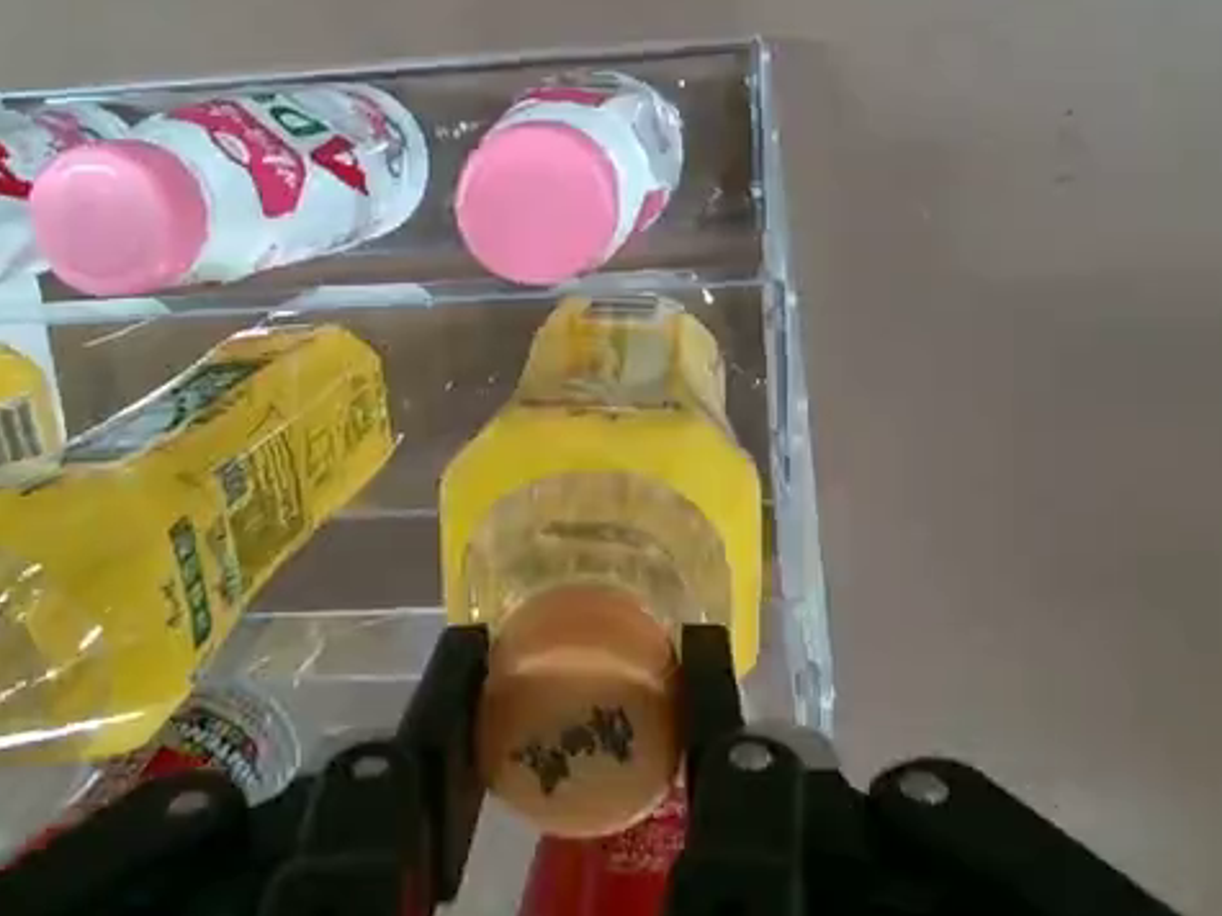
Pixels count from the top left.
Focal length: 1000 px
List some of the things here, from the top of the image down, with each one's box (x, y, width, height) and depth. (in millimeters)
1. white plastic object: [455, 72, 229, 214]; 248 mm
2. white plastic object: [31, 85, 399, 211]; 277 mm
3. white bottle pink cap: [455, 121, 165, 165]; 251 mm
4. white bottle pink cap: [28, 139, 180, 157]; 255 mm

